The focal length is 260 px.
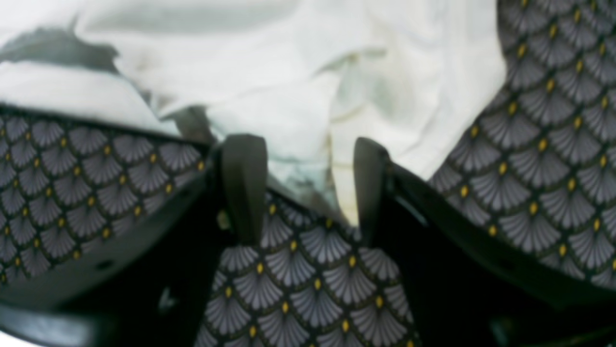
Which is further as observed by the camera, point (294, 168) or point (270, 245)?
point (270, 245)

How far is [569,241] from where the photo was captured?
0.506 feet

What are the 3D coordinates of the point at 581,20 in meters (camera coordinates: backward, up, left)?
(-0.169, 0.101, -0.179)

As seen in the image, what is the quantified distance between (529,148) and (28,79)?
374mm

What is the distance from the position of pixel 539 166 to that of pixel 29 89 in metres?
0.376

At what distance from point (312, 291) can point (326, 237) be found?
1.38 inches

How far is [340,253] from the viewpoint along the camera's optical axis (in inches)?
6.64

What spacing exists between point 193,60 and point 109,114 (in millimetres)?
82

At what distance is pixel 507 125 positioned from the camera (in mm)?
166

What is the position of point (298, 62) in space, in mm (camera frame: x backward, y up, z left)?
(-175, 74, 7)

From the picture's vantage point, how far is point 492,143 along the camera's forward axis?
0.165 m

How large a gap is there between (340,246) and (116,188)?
0.167 m

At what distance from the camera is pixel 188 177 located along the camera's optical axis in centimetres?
18.6

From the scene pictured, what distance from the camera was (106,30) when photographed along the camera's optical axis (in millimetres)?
178

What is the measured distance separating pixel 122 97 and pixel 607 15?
0.340 m

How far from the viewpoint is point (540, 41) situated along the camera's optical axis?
170 millimetres

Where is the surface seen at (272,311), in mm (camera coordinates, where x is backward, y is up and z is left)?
(-170, -89, 24)

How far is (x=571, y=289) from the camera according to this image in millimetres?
47

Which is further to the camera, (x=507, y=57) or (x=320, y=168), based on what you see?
(x=507, y=57)

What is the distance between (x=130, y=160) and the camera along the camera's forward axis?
0.194 metres

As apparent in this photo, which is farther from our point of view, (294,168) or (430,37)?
(430,37)
